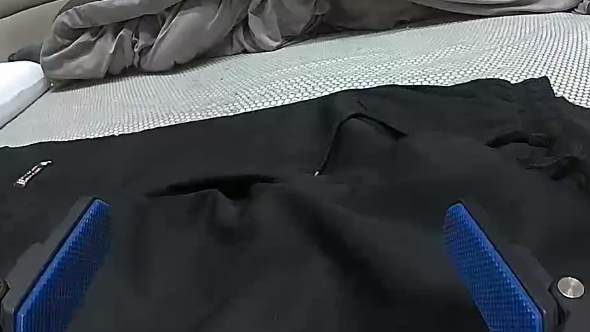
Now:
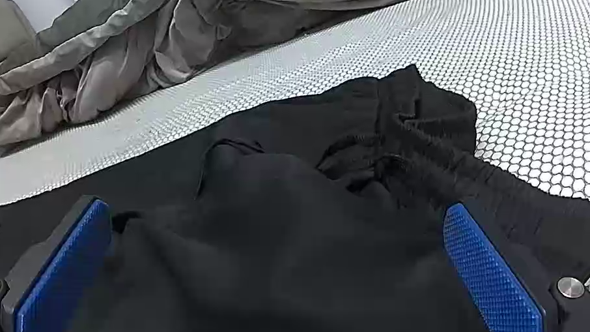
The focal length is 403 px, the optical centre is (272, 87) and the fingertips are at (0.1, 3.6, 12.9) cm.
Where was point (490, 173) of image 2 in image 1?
out of view
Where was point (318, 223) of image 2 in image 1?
[541, 209]
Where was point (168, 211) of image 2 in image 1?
[310, 178]
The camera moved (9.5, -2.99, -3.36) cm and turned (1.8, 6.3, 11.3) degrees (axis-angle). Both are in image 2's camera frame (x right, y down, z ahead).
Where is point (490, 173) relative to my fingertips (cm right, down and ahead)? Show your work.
Match in image 1: out of view, so can't triangulate
Depth by eye ~ 19.6 cm
Right of the camera ~ 12.1 cm
Down from the camera ~ 4.7 cm
Offset = (right, down, depth) - fingertips = (12.1, 4.7, 19.6) - (0.1, 3.6, 12.9) = (12.0, 1.1, 6.7) cm
If I closed now, would that point be between the fingertips? no
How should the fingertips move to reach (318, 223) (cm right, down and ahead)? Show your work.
Match in image 1: (541, 209)
Lens distortion: too large to triangulate
Depth by eye ~ 20.2 cm
Right of the camera ~ 2.4 cm
Down from the camera ~ 7.1 cm
Offset = (right, down, depth) - fingertips = (2.4, 7.1, 20.2) - (0.1, 3.6, 12.9) = (2.3, 3.5, 7.3) cm
If I closed now, would that point be between the fingertips? no
